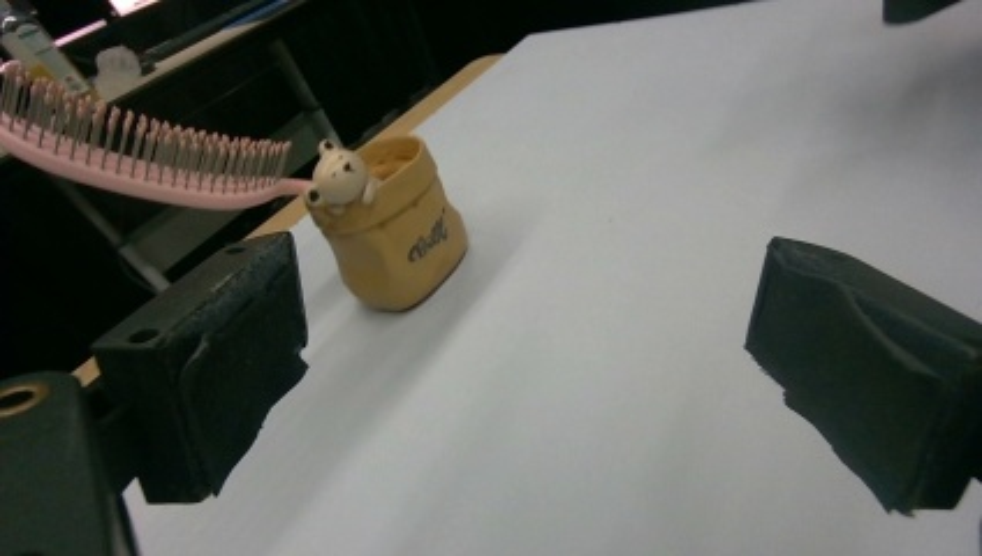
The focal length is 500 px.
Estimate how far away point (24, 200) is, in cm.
123.7
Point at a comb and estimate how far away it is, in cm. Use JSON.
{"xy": [137, 156], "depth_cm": 20.9}
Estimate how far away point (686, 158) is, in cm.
33.0
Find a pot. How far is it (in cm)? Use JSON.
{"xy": [399, 237], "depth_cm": 27.9}
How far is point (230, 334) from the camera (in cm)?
7.4
